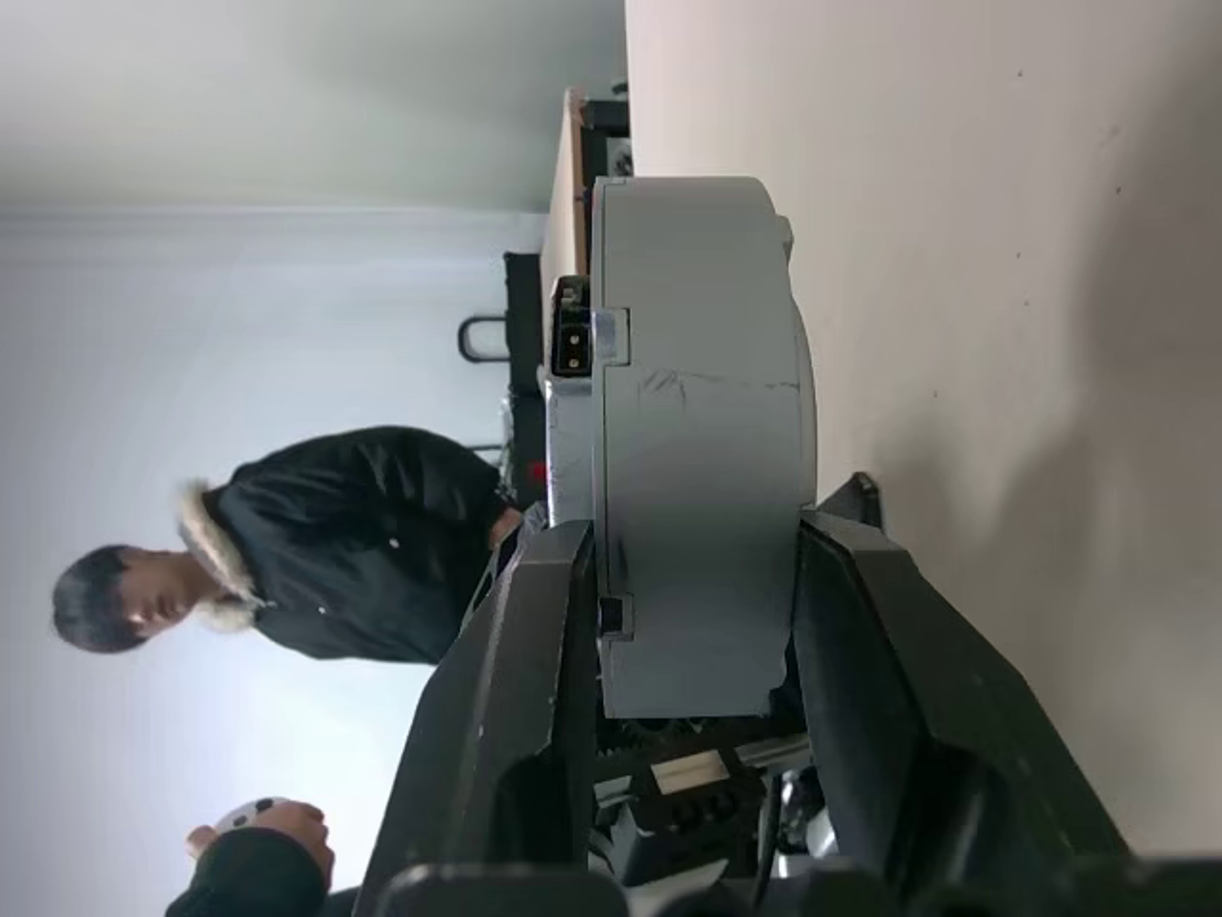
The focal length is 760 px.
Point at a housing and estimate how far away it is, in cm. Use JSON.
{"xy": [695, 442], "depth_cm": 9.1}
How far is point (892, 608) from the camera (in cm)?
7.2
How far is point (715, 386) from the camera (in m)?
0.093
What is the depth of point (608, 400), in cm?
9.3
